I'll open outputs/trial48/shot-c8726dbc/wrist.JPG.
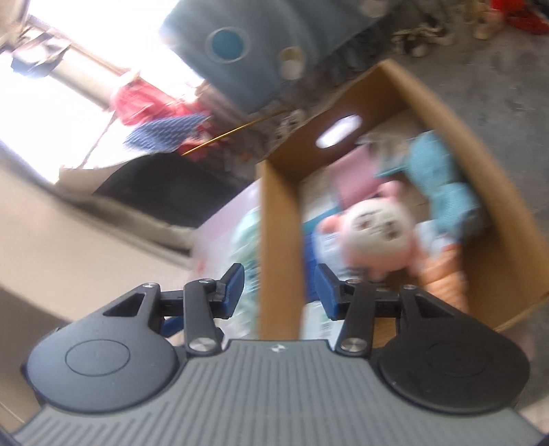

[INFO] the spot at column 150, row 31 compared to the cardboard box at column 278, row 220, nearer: the cardboard box at column 278, row 220
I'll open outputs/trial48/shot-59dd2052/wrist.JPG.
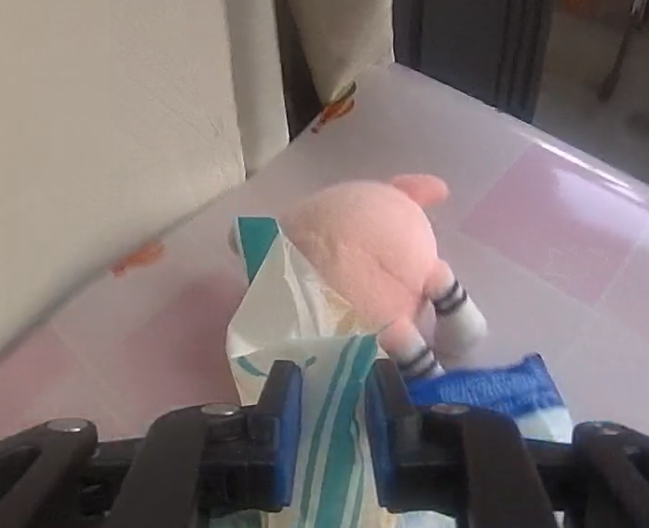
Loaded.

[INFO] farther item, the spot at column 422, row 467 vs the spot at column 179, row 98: the spot at column 179, row 98
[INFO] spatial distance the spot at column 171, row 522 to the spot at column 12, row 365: 346 mm
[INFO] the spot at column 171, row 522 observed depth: 69 mm
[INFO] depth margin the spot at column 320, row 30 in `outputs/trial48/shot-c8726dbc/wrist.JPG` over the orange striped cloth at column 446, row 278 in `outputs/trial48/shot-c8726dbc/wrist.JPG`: 863 mm
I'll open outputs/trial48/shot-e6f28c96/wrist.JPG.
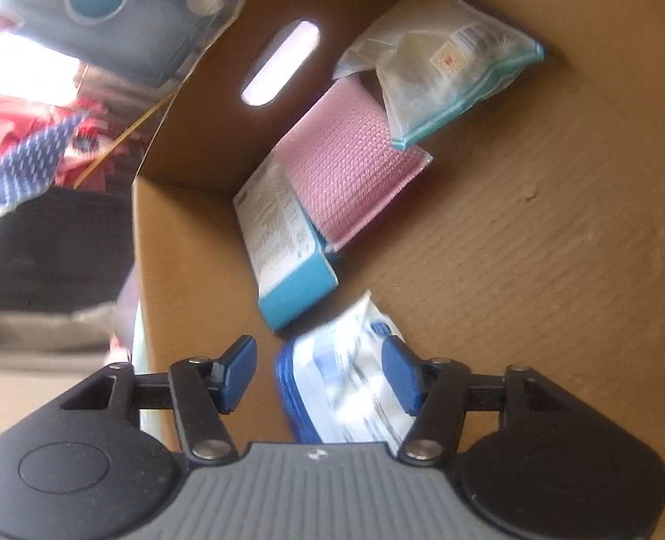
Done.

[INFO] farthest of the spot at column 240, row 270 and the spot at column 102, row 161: the spot at column 102, row 161
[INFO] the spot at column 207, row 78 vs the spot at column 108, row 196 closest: the spot at column 207, row 78
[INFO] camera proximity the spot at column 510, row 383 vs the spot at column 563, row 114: the spot at column 510, row 383
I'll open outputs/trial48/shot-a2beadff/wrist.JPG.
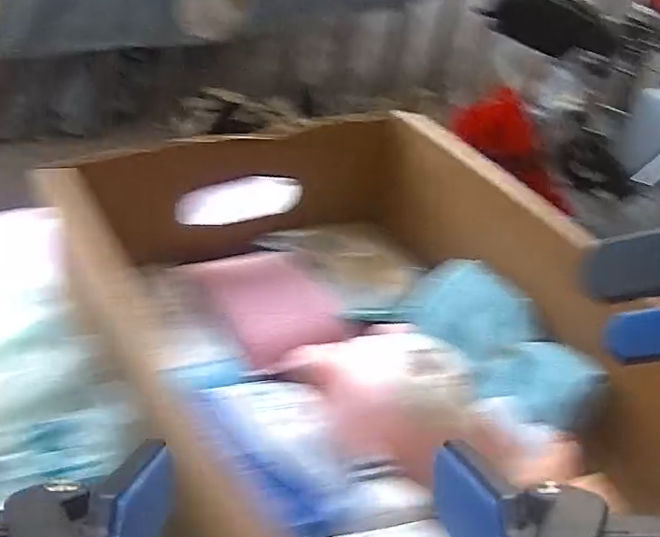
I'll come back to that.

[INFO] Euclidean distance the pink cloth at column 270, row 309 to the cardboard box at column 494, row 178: 179 mm
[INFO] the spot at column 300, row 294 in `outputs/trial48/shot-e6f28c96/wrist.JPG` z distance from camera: 209 mm
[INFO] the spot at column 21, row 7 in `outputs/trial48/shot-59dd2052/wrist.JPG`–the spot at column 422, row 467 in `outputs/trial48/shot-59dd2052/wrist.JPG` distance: 282 mm
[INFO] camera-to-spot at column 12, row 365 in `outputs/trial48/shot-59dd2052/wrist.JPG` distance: 372 mm
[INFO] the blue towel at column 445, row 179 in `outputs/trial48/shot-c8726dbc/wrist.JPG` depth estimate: 232 mm
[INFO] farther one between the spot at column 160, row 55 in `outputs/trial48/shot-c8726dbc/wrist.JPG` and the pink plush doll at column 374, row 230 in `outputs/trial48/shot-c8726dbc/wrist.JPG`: the spot at column 160, row 55 in `outputs/trial48/shot-c8726dbc/wrist.JPG`
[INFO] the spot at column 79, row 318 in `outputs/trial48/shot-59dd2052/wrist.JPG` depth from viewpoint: 397 mm
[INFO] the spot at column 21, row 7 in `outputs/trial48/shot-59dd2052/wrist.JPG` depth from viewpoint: 283 mm
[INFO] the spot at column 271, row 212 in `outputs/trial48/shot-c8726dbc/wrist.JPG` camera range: 391 mm
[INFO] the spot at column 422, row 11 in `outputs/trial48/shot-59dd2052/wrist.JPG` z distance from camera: 629 mm
